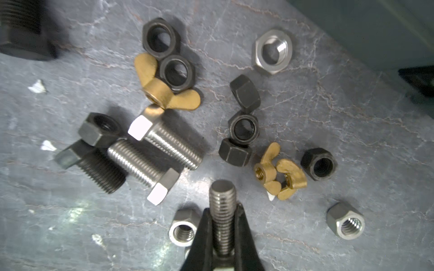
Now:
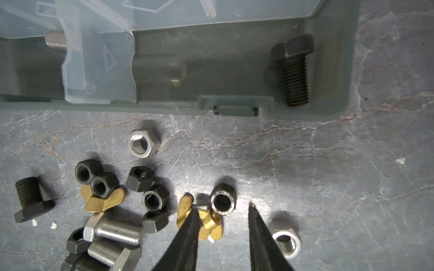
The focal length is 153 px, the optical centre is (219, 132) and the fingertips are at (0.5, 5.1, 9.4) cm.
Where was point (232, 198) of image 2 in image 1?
[333, 167]
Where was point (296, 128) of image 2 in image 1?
[413, 133]
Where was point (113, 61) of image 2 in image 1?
out of view
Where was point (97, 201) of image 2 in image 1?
[166, 89]
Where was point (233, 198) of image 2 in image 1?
[333, 167]
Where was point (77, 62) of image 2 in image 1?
out of view
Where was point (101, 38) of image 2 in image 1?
out of view
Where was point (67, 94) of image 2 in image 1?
out of view
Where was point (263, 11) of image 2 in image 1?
out of view
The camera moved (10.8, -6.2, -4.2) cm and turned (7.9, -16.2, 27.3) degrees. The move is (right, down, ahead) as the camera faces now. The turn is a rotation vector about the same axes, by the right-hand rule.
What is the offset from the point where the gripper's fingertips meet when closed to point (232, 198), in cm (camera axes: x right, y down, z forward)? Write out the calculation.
Same point in image 1: (333, 167)
Lens distortion: small
Without the rotation = (333, 167) rotated by (-7.9, 16.2, -27.3) degrees = (435, 114)
Disparity in x = 435 - 232 = 203 px
Pixels from centre = 435 - 219 = 216 px
Depth = (focal length × move right - pixels from centre × move ahead) / disparity = (153 × 10.8 - 216 × (-4.2)) / 203 = (1652.4 - (-907.2)) / 203 = 2559.6 / 203 = 12.6 cm
Right of the camera ≈ 1.1 cm
Down from the camera ≈ 5.1 cm
Offset = (right, down, depth) - fingertips = (1.1, 5.1, 12.6) - (0.5, 5.1, 9.4) = (0.6, 0.0, 3.2) cm
Is that point where the fingertips would close? no
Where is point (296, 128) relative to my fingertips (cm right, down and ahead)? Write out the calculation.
Same point in image 1: (413, 133)
Lens distortion: small
Without the rotation = (413, 133) rotated by (-7.9, 16.2, -27.3) degrees = (543, 9)
Disparity in x = 543 - 296 = 247 px
Pixels from centre = 543 - 219 = 324 px
Depth = (focal length × move right - pixels from centre × move ahead) / disparity = (153 × 10.8 - 324 × (-4.2)) / 247 = (1652.4 - (-1360.8)) / 247 = 3013.2 / 247 = 12.2 cm
Right of the camera = (x - centre x) × depth / focal length = (296 - 219) × 12.2 / 153 = 6.1 cm
Down from the camera = (y - centre y) × depth / focal length = (128 - 132) × 12.2 / 153 = -0.3 cm
Offset = (right, down, depth) - fingertips = (6.1, -0.3, 12.2) - (0.5, 5.1, 9.4) = (5.6, -5.4, 2.8) cm
Is that point where the fingertips would close? no
